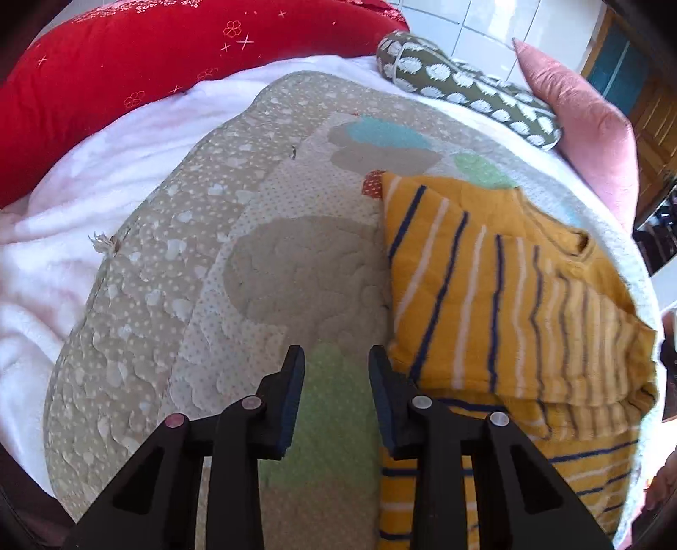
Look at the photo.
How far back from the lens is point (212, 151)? 21.7cm
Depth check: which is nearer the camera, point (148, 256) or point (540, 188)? point (148, 256)
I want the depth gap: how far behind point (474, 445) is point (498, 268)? 10.2cm
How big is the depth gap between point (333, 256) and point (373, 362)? 7.9cm
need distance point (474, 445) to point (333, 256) 14.8cm
